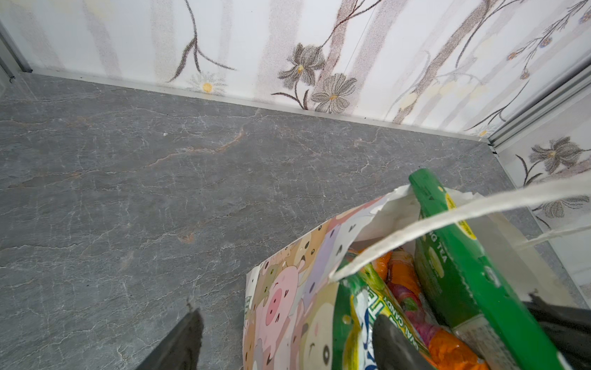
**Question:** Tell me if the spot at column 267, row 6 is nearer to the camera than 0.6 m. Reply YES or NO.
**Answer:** YES

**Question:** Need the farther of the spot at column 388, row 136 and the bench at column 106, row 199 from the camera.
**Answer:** the spot at column 388, row 136

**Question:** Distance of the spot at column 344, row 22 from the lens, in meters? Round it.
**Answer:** 0.44 m

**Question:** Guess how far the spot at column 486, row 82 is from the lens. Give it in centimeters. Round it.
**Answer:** 62 cm

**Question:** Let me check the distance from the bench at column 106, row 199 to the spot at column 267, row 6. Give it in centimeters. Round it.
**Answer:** 38 cm

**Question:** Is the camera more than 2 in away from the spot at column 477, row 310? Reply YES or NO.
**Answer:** YES

